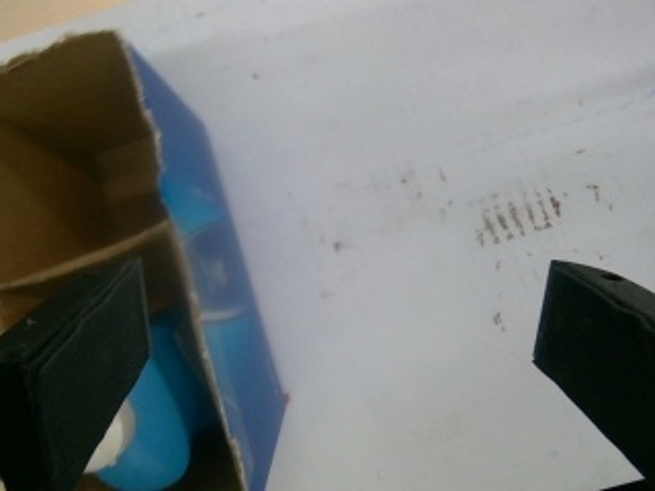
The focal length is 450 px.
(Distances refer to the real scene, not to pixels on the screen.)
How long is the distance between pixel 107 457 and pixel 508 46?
1.293 feet

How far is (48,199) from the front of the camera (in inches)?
10.74

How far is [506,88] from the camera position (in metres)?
0.370

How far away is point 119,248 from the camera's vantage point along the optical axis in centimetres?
20.4

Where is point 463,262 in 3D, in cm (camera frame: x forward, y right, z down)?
(37.2, 11.1, 1.4)

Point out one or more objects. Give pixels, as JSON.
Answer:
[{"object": "open blue box", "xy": [211, 256]}]

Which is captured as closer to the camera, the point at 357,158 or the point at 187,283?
the point at 187,283

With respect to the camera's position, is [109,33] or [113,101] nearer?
[109,33]

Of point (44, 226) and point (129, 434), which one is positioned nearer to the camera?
point (129, 434)

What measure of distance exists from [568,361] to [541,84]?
341 mm

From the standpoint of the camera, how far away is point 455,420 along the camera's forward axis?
1.232 feet

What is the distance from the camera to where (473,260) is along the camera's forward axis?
1.222ft

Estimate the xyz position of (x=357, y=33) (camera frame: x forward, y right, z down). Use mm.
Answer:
(365, 24, -174)

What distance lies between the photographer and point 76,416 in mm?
68

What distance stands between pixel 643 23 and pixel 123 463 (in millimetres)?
475

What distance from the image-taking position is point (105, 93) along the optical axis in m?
0.261

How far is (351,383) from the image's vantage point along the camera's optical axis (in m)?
0.372

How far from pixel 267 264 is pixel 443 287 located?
14.6 cm
